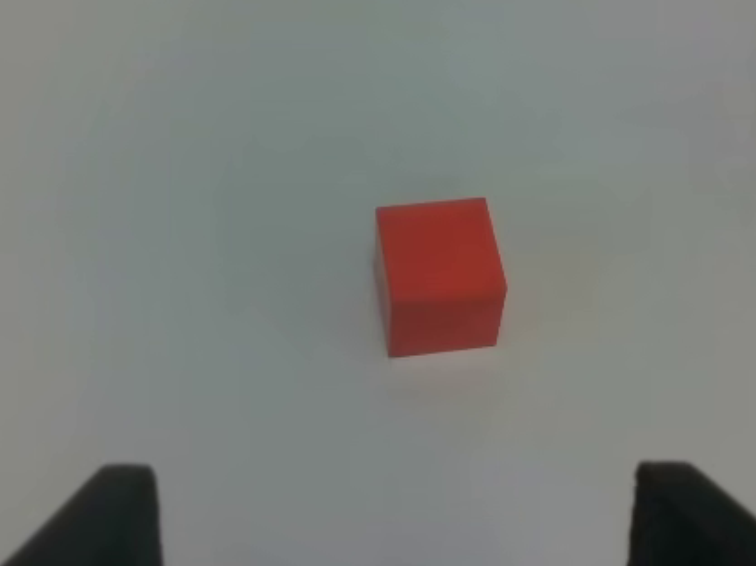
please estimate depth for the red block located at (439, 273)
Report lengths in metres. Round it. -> Approximately 0.35 metres.
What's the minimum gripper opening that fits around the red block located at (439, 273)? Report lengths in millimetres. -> It's about 40 millimetres across.
